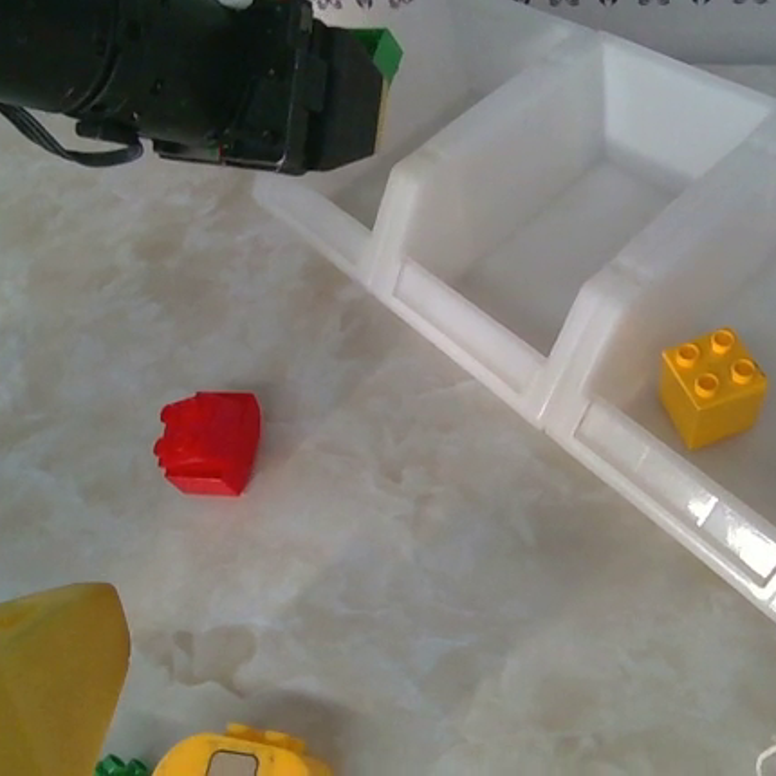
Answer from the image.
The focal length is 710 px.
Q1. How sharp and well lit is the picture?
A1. The picture is fairly bright but a little soft, with a shiny glare on the plastic at the right.

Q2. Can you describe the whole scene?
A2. White open-fronted plastic bins stand on a pale marbled surface, with a yellow studded block inside the one on the right. A red block lies out in the open, and yellow and green pieces are partly visible at the bottom edge. A black mechanical part reaches in from the upper left, with something green at its tip.

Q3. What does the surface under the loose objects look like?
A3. It is a pale, mottled surface with a marble-like pattern of beige and grey.

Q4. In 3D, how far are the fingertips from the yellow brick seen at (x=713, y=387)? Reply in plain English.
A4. 22.3cm.

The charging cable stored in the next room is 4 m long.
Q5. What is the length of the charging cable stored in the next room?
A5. The charging cable is 4 m long.

